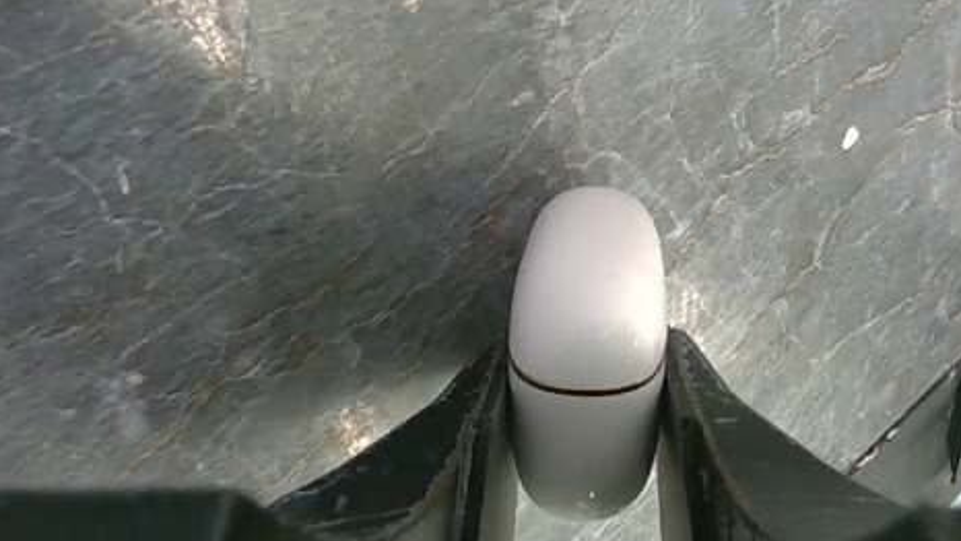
Please find the distance between the glossy white earbud @ x=590, y=285 and the gripper's fingertips.
Answer: about 0.039 metres
